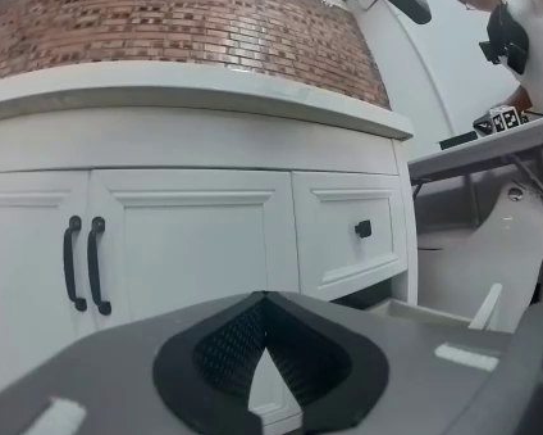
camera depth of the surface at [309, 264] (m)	0.300
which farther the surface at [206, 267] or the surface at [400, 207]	surface at [400, 207]
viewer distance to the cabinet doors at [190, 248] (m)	0.238
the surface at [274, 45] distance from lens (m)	0.852
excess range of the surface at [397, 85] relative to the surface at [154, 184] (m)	0.906
